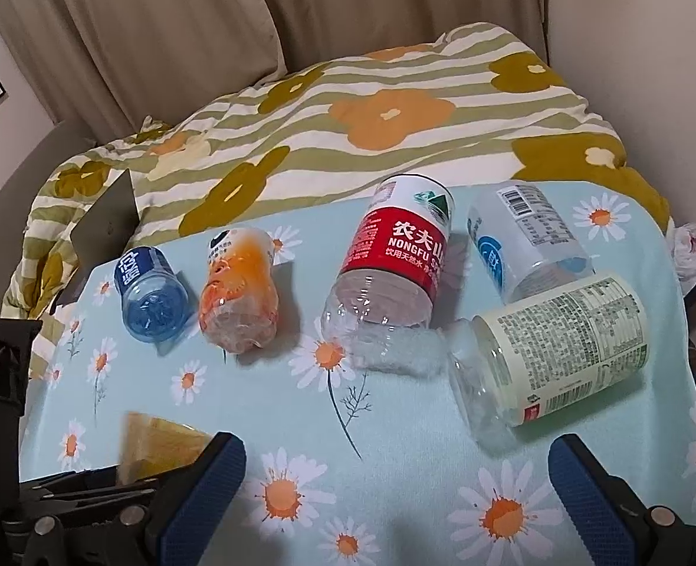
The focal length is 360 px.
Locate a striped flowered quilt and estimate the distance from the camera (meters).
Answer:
(381, 109), 0.812 meters

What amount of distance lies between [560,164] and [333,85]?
28.79 inches

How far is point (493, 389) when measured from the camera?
17.4 cm

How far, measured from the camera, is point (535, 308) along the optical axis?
0.515 feet

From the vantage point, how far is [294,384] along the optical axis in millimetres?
244

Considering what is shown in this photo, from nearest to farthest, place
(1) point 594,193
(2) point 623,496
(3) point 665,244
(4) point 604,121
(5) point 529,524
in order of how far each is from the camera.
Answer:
(2) point 623,496, (5) point 529,524, (3) point 665,244, (1) point 594,193, (4) point 604,121

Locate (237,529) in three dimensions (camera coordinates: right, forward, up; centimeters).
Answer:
(-7.9, 19.1, -15.7)

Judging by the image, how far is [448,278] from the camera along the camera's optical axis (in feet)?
0.835

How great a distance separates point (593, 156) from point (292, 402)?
0.450 metres

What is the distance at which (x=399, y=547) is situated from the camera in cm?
15.9

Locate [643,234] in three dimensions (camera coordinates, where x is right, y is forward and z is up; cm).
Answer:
(21.7, 20.4, 4.6)

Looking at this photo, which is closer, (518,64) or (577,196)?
(577,196)

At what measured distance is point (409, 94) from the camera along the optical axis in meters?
0.831

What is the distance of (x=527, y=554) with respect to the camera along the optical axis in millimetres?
133

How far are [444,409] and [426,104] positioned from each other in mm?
774

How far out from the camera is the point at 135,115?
4.781 feet

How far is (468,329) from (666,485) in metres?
0.161

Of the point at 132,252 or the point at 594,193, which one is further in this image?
the point at 132,252
